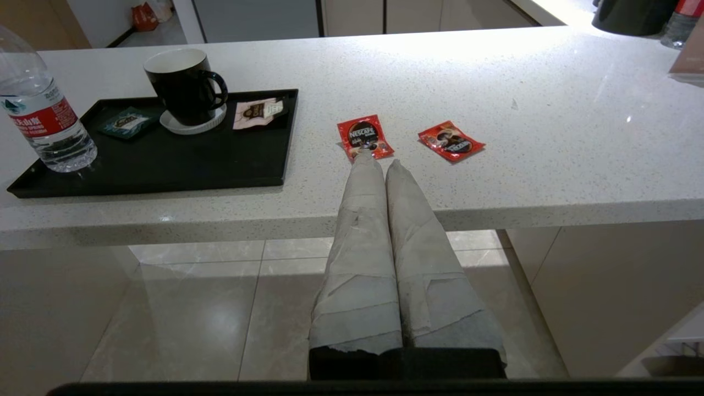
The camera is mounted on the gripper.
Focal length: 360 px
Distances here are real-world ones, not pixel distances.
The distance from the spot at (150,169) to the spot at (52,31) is 286.1 centimeters.
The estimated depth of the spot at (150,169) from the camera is 49.7 centimeters.
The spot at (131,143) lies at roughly 54.4 centimeters from the camera.
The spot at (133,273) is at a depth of 139.3 centimeters.
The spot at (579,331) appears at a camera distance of 100.3 centimeters.
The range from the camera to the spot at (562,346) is 109.5 centimeters.
